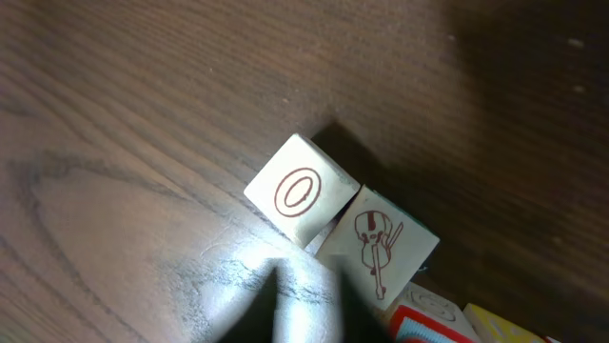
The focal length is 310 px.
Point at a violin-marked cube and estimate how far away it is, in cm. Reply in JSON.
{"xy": [383, 244], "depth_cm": 10.1}
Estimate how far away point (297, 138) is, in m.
0.106
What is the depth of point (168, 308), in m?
0.150
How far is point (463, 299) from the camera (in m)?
0.124
